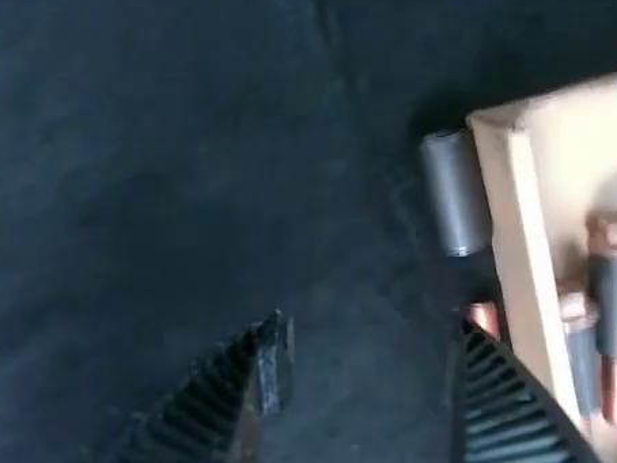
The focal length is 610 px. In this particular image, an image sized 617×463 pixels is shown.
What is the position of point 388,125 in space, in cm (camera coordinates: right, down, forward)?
(2.4, -3.3, 18.8)

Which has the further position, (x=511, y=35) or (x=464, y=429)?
(x=511, y=35)

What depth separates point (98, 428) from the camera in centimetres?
20.9

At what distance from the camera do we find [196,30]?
0.18 metres

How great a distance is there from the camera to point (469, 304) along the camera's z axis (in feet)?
0.67

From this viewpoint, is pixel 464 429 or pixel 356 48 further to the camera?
pixel 356 48

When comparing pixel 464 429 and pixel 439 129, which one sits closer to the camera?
pixel 464 429

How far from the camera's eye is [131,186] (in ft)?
0.62

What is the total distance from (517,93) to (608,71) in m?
0.03

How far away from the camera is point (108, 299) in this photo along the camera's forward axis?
198 millimetres

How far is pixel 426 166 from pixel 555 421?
10.1cm

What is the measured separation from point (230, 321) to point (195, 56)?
0.272 ft

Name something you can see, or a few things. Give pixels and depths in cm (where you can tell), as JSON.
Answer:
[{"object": "bolt", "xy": [481, 318]}, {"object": "loose grey sleeve", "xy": [454, 192], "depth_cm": 18.1}, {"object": "box wall", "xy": [513, 212], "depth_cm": 16.4}]

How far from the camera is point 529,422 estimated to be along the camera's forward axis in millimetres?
94

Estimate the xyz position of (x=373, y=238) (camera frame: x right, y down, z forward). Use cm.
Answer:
(2.1, 0.2, 19.6)

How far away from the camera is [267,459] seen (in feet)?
0.70

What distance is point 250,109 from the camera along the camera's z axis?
0.608 ft

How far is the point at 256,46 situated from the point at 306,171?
0.129ft
